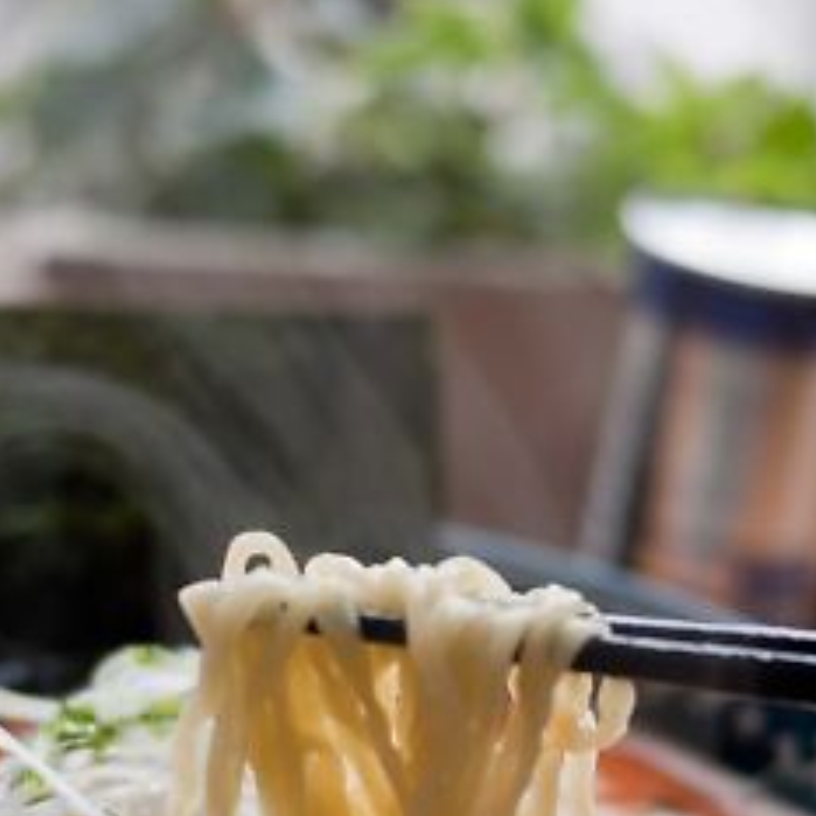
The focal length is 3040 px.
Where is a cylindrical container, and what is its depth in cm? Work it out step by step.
Position in the image: (744, 400)
Endpoints: (716, 600), (772, 208)
Size in pixels = sqrt((772 - 716)^2 + (600 - 208)^2) = 396 px
Actual size: about 8.9 cm
Distance = focal length * actual size / size in pixels = 3040 * 8.9 / 396 = 68.3 cm
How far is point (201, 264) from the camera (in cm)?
73.6
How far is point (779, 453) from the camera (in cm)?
67.7
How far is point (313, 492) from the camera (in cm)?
58.6
